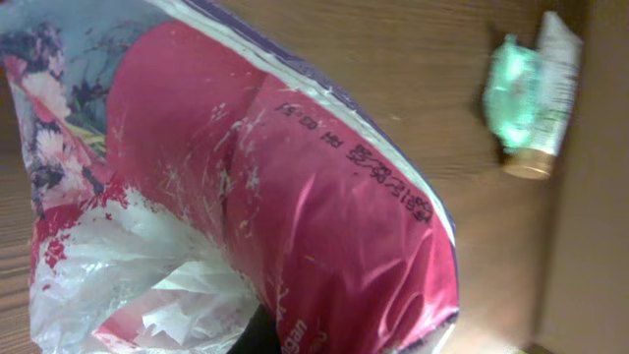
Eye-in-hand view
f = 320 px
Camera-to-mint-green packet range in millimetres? Approximately 364 millimeters
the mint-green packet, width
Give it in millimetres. Approximately 59 millimeters
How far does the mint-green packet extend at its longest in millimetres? Approximately 140 millimeters
